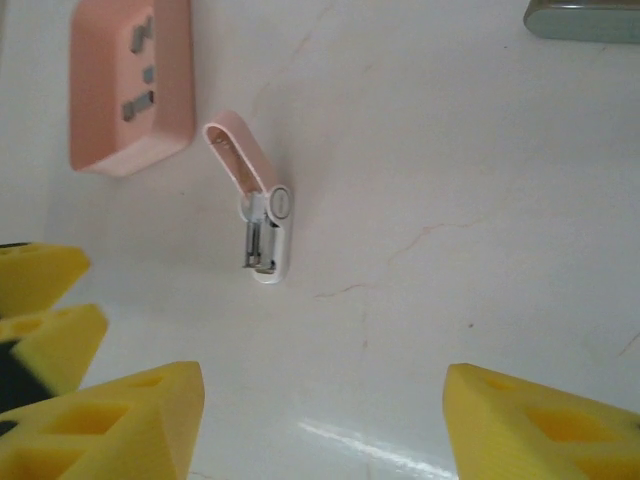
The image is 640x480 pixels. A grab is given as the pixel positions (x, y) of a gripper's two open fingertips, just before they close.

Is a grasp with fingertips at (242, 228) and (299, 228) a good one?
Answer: Yes

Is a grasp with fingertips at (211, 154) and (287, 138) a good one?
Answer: Yes

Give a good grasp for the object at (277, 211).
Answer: [[230, 201], [301, 213]]

